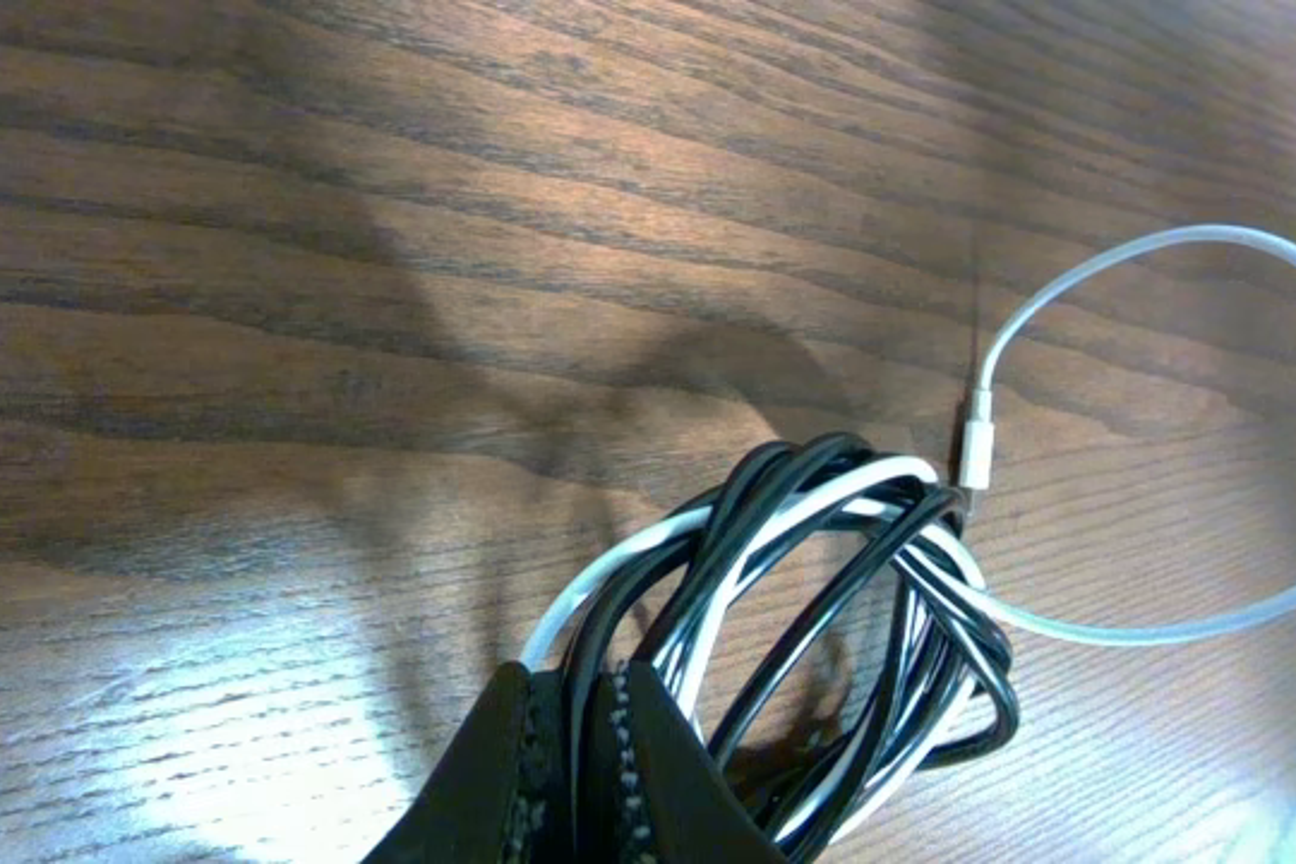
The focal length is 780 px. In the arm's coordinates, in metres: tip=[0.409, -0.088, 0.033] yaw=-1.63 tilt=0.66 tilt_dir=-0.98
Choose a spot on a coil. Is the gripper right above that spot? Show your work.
Coil: pixel (838, 598)
Going straight down, the gripper lands at: (442, 616)
Offset right in the picture ≈ 0.063 m
Offset up in the picture ≈ 0.002 m
Picture right, in the arm's axes = (cos(yaw), sin(yaw)) = (cos(-1.63), sin(-1.63)) = (-0.059, -0.998)
Picture up, in the arm's axes = (-sin(yaw), cos(yaw)) = (0.998, -0.059)
Move = offset right × picture right + offset up × picture up = 0.063 × (-0.059, -0.998) + 0.002 × (0.998, -0.059) = (-0.002, -0.063) m
Target = tip + move = (0.409, -0.088) + (-0.002, -0.063) = (0.407, -0.151) m
Distance to move = √((-0.002)² + (-0.063)²) = 0.063 m
Lined up (within 0.02 m)? 0.063 ≥ 0.02, so no
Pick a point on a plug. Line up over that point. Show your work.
Plug: pixel (978, 445)
Going straight down, the gripper lands at: (442, 616)
Offset right in the picture ≈ 0.142 m
Offset up in the picture ≈ 0.024 m
Picture right, in the arm's axes = (cos(yaw), sin(yaw)) = (cos(-1.63), sin(-1.63)) = (-0.059, -0.998)
Picture up, in the arm's axes = (-sin(yaw), cos(yaw)) = (0.998, -0.059)
Move = offset right × picture right + offset up × picture up = 0.142 × (-0.059, -0.998) + 0.024 × (0.998, -0.059) = (0.016, -0.143) m
Target = tip + move = (0.409, -0.088) + (0.016, -0.143) = (0.425, -0.231) m
Distance to move = √(0.016² + (-0.143)²) = 0.144 m
Lined up already (within 0.02 m)? 0.144 ≥ 0.02, so no
